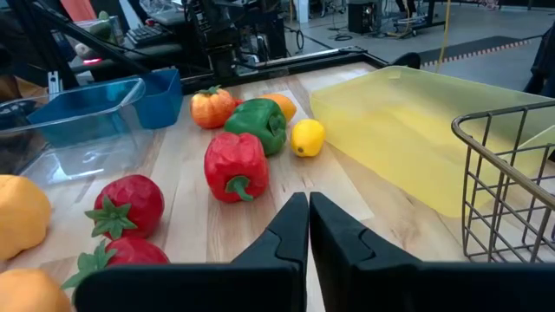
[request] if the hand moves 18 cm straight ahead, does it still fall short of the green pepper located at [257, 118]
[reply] yes
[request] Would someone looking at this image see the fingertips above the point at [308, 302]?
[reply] Yes.
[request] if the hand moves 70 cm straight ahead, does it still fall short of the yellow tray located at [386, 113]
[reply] no
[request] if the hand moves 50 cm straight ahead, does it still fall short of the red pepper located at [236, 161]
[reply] no
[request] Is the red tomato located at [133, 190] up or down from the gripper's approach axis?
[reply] For pointing at the red tomato located at [133, 190], the required vertical shift in gripper coordinates is down.
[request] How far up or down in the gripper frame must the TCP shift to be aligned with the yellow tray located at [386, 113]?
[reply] The up/down move of the end effector in its own frame that lines it up with the yellow tray located at [386, 113] is 4.0 cm down.
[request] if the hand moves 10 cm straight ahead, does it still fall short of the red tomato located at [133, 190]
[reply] yes
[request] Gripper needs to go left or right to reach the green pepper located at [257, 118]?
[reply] Horizontally, the green pepper located at [257, 118] is offset from the gripper to the left.
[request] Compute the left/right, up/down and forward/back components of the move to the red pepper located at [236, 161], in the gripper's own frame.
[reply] Measured from the fingertips in the end effector's frame, the red pepper located at [236, 161] lies 5.9 cm to the left, 5.2 cm down and 18.2 cm forward.
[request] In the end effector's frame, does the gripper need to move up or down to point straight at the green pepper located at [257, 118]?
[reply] To aim directly at the green pepper located at [257, 118], the end effector must shift, in its own frame, down.
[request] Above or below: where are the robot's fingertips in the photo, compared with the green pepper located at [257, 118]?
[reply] In the photo, the robot's fingertips are below the green pepper located at [257, 118].
